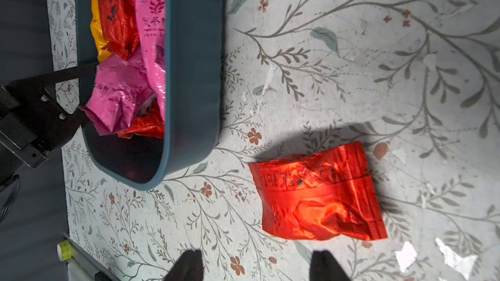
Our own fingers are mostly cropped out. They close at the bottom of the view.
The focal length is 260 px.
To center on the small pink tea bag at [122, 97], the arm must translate left.
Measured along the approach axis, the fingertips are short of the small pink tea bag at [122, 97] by 154 mm.
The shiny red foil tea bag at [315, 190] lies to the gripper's right.
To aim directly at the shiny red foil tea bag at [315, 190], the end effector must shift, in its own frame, down.
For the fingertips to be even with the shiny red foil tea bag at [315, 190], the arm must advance 67 mm.
